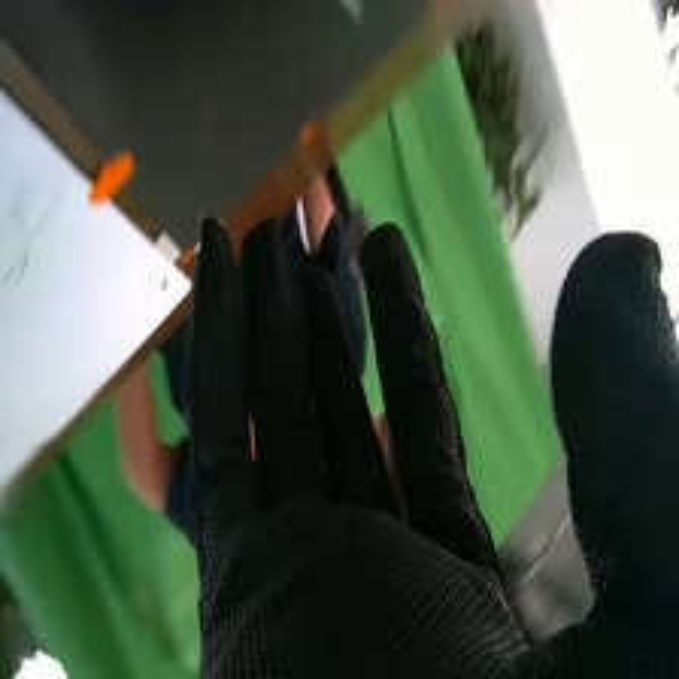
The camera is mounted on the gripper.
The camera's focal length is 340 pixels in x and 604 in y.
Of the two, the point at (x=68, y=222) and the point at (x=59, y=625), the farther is the point at (x=59, y=625).
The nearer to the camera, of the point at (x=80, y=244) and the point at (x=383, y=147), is the point at (x=80, y=244).
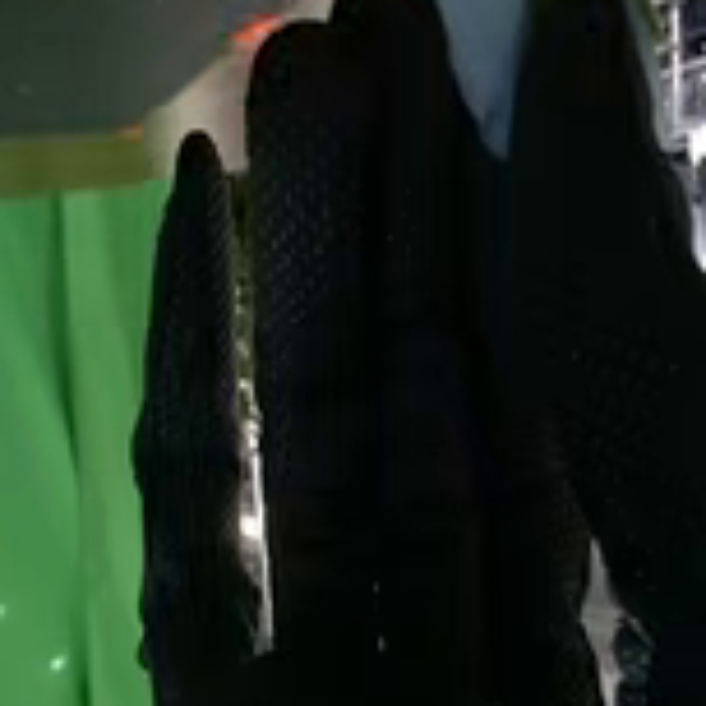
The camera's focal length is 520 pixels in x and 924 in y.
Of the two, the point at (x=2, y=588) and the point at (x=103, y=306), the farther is the point at (x=103, y=306).
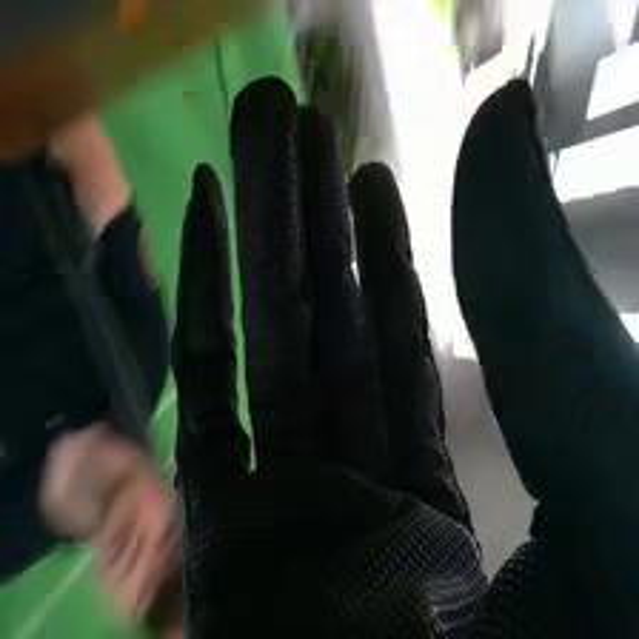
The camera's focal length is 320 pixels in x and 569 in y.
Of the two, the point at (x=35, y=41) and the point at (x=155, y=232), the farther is the point at (x=155, y=232).
